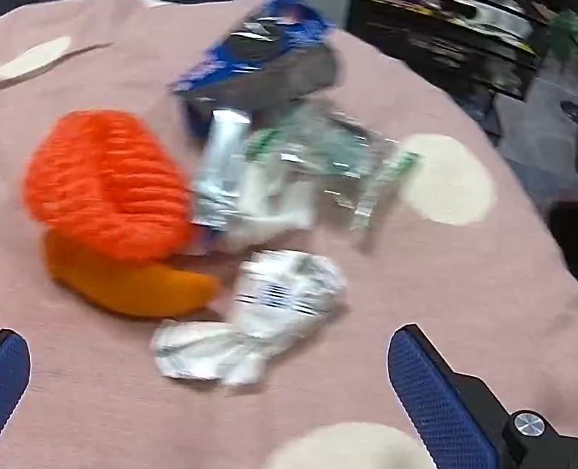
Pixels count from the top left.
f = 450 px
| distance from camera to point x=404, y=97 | 11.7 inches |
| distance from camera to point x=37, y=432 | 5.5 inches |
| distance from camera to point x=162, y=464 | 5.8 inches |
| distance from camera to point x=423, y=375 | 3.9 inches |
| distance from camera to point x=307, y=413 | 6.7 inches |
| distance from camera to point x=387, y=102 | 11.3 inches |
